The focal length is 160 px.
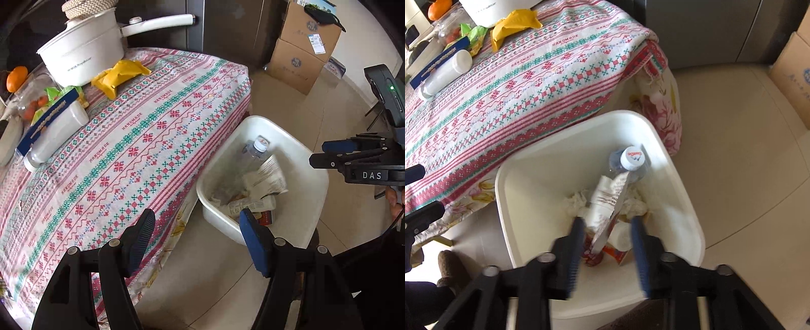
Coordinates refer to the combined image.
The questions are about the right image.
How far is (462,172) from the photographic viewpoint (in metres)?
0.175

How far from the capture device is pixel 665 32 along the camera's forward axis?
1.067ft

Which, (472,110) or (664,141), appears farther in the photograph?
(664,141)

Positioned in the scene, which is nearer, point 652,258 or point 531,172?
point 652,258

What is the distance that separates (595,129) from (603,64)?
87mm

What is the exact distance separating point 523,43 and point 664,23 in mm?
334

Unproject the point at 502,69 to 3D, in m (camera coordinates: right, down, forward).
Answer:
(-0.156, -0.144, 0.192)

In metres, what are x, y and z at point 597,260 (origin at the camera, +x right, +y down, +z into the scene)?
(-0.020, 0.184, 0.303)

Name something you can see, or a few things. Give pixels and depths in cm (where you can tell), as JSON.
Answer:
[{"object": "white printed wrapper", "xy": [608, 201]}, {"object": "yellow wrapper", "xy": [514, 25]}, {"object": "brown slipper", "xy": [451, 269]}, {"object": "white bottle", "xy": [445, 74]}, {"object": "white bin", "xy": [584, 137], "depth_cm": 23.3}, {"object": "clear bottle", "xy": [630, 160]}]

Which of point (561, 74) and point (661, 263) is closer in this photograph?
point (661, 263)

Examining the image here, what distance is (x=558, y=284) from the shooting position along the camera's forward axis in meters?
0.063

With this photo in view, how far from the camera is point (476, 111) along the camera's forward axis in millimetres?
180

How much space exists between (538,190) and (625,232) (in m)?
0.156

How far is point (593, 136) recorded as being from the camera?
0.779 feet

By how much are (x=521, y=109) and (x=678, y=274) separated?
0.698 ft

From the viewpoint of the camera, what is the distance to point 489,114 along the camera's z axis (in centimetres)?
17.9

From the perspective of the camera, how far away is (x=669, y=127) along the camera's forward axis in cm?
28.6

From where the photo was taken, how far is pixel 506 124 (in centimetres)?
17.9
